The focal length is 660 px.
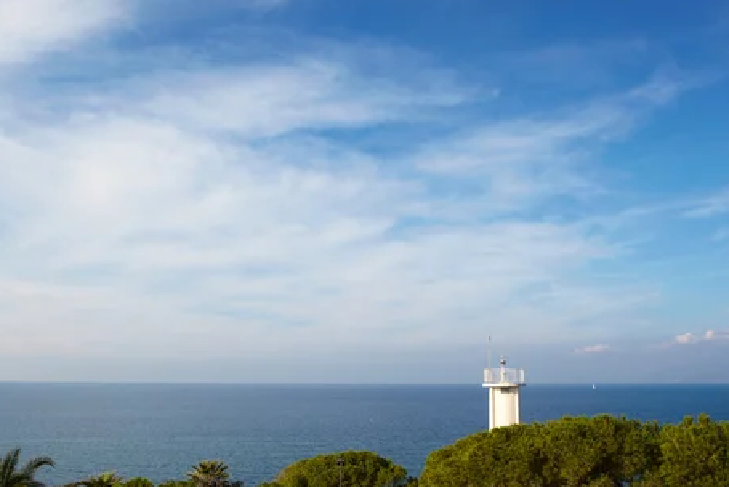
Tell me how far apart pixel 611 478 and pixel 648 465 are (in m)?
1.51

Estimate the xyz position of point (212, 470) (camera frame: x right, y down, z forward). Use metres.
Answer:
(-9.31, 13.90, 39.26)

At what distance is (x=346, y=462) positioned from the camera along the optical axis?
4038 cm

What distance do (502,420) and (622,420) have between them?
18652 millimetres

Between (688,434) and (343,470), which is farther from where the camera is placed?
(343,470)

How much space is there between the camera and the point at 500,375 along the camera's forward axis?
4664cm

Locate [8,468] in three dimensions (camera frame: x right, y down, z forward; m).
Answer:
(-11.41, 7.25, 20.34)

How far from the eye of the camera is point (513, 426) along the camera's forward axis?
31.7 metres

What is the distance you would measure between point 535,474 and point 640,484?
4.15 metres

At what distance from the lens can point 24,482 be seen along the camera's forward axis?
20584mm

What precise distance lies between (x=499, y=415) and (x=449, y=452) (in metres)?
15.2

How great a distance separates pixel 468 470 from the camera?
28.5m

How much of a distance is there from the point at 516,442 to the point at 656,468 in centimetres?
560

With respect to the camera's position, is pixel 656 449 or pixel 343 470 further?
pixel 343 470

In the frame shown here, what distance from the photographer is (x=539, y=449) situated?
28.2 meters

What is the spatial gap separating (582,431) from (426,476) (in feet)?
25.7

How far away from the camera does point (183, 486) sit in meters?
37.8

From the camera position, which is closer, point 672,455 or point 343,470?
point 672,455

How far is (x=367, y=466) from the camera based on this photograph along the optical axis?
132 feet

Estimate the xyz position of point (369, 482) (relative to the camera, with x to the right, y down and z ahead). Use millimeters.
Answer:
(281, 14639, 39485)

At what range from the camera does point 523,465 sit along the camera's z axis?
27680 millimetres
